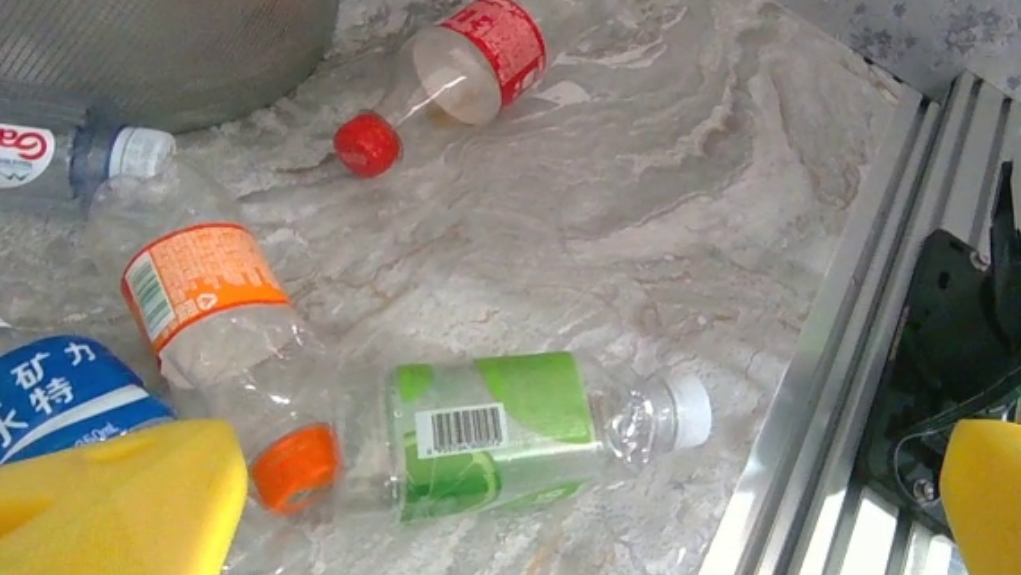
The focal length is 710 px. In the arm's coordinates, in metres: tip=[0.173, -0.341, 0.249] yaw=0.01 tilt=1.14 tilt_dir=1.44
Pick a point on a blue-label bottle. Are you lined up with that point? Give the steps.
Blue-label bottle: pixel (63, 384)
Where the gripper would land if lowered straight down: below the picture
Offset right in the picture: about -0.131 m
Offset up in the picture: about 0.062 m
Picture right, in the arm's axes = (cos(yaw), sin(yaw)) = (cos(0.01), sin(0.01)) = (1.000, 0.010)
Picture up, in the arm's axes = (-sin(yaw), cos(yaw)) = (-0.010, 1.000)
Move = offset right * picture right + offset up * picture up = -0.131 * (1.000, 0.010) + 0.062 * (-0.010, 1.000) = (-0.132, 0.061) m
Target = tip + move = (0.173, -0.341) + (-0.132, 0.061) = (0.041, -0.280) m
Length of the move = sqrt((-0.132)^2 + 0.061^2) = 0.145 m
Lined up (within 0.02 m)? 0.145 >= 0.02, so no
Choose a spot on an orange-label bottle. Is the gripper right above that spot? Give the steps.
Orange-label bottle: pixel (201, 289)
Where the gripper would land if lowered straight down: below the picture
Offset right in the picture: about -0.103 m
Offset up in the picture: about 0.105 m
Picture right, in the arm's axes = (cos(yaw), sin(yaw)) = (cos(0.01), sin(0.01)) = (1.000, 0.010)
Picture up, in the arm's axes = (-sin(yaw), cos(yaw)) = (-0.010, 1.000)
Move = offset right * picture right + offset up * picture up = -0.103 * (1.000, 0.010) + 0.105 * (-0.010, 1.000) = (-0.104, 0.104) m
Target = tip + move = (0.173, -0.341) + (-0.104, 0.104) = (0.069, -0.237) m
Length of the move = sqrt((-0.104)^2 + 0.104^2) = 0.147 m
Lined up (within 0.02 m)? 0.147 >= 0.02, so no
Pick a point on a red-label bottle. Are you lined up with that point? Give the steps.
Red-label bottle: pixel (480, 60)
Where the gripper would land if lowered straight down: below the picture
Offset right in the picture: about -0.012 m
Offset up in the picture: about 0.259 m
Picture right, in the arm's axes = (cos(yaw), sin(yaw)) = (cos(0.01), sin(0.01)) = (1.000, 0.010)
Picture up, in the arm's axes = (-sin(yaw), cos(yaw)) = (-0.010, 1.000)
Move = offset right * picture right + offset up * picture up = -0.012 * (1.000, 0.010) + 0.259 * (-0.010, 1.000) = (-0.015, 0.259) m
Target = tip + move = (0.173, -0.341) + (-0.015, 0.259) = (0.158, -0.082) m
Length of the move = sqrt((-0.015)^2 + 0.259^2) = 0.259 m
Lined up (within 0.02 m)? 0.259 >= 0.02, so no
